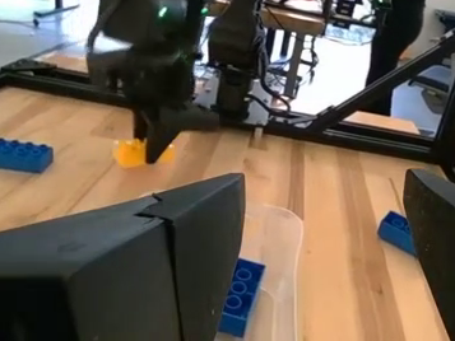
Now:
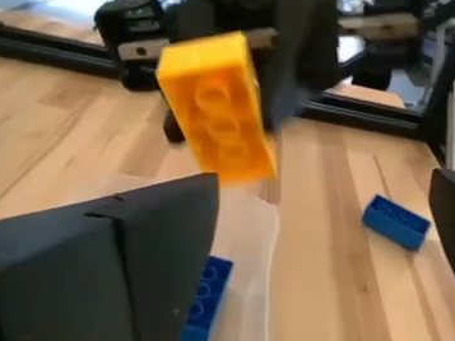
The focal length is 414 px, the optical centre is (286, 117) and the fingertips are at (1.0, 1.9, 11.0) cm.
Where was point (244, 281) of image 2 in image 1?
[274, 282]
